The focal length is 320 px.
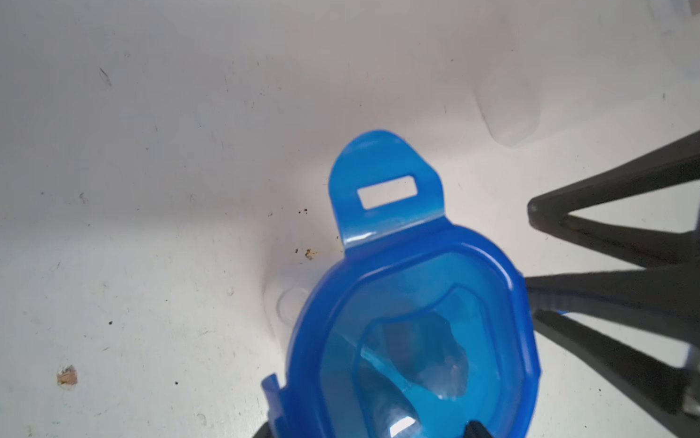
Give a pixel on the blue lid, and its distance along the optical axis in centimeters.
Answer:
[411, 340], 9.4 centimeters

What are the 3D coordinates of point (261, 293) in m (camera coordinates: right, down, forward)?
(-0.060, 0.049, 0.215)

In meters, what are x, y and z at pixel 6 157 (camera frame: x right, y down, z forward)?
(-0.190, -0.030, 0.185)

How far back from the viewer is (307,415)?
78mm

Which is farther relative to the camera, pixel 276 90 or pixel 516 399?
pixel 276 90

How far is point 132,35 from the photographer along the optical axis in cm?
21.0

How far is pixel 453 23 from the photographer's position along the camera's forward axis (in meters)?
0.282

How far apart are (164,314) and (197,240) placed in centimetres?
4.8

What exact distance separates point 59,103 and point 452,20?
0.938 ft

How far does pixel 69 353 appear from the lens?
0.596ft

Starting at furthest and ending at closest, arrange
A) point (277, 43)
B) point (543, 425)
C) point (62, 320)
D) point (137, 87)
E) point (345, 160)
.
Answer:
point (543, 425), point (277, 43), point (137, 87), point (62, 320), point (345, 160)

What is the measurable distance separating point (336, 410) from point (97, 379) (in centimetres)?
18.2

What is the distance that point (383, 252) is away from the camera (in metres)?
0.089

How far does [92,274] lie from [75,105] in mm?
93

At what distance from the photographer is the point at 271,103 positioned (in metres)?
0.231

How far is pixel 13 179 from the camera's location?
0.605ft

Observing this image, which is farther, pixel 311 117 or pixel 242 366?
pixel 311 117

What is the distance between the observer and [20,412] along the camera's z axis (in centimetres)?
17.2
